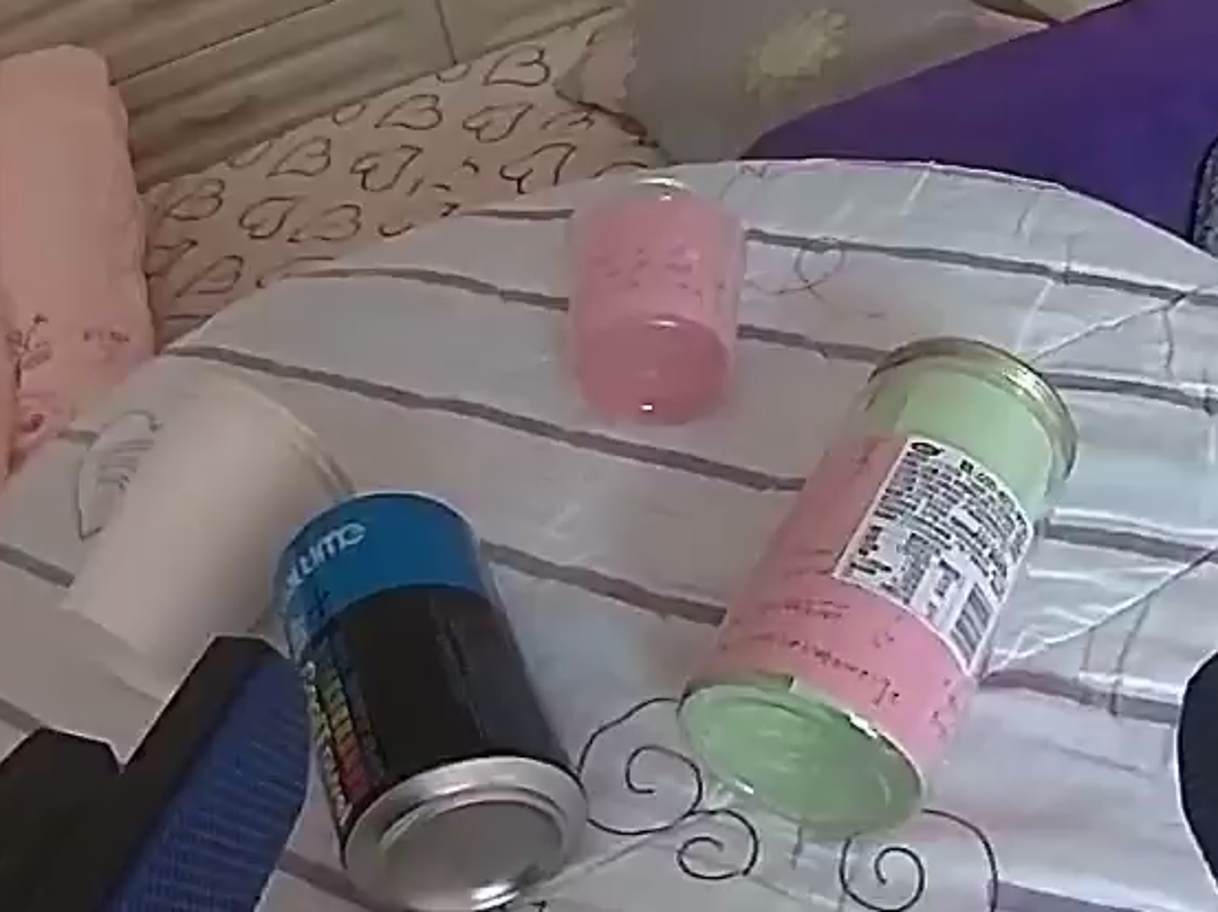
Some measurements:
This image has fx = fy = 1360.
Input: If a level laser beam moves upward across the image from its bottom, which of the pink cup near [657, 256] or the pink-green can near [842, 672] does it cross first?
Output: The pink-green can.
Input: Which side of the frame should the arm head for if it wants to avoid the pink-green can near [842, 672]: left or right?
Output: Left.
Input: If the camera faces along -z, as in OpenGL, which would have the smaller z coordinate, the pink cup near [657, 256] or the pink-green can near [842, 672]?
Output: The pink cup.
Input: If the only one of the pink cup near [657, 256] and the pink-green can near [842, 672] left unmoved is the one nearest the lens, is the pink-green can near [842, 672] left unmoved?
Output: Yes.
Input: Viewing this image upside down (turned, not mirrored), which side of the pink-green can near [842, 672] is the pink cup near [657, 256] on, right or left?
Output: Right.
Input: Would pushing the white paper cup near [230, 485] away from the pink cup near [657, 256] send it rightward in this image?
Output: No.
